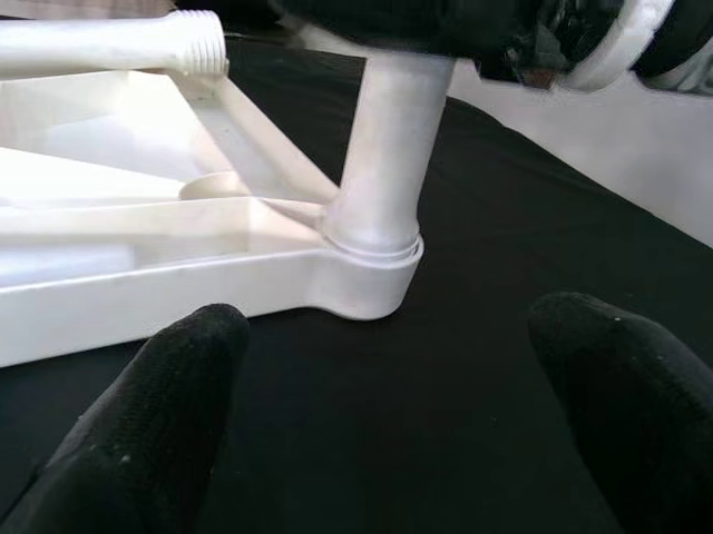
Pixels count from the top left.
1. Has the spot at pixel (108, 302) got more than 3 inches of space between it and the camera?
yes
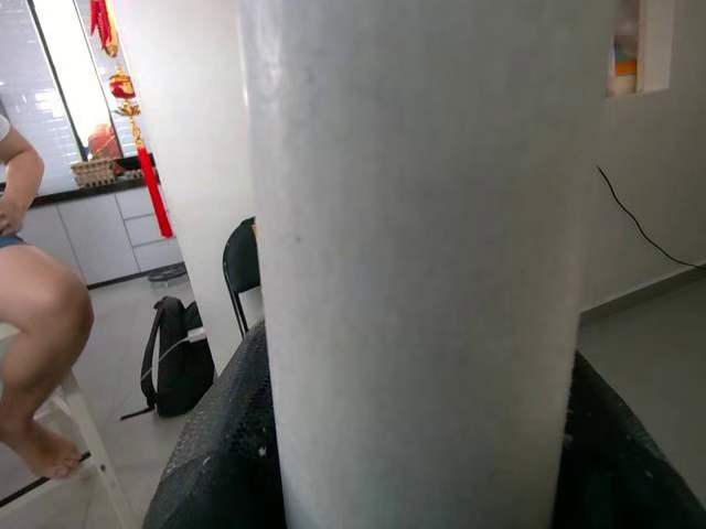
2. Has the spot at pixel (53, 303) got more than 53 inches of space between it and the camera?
no
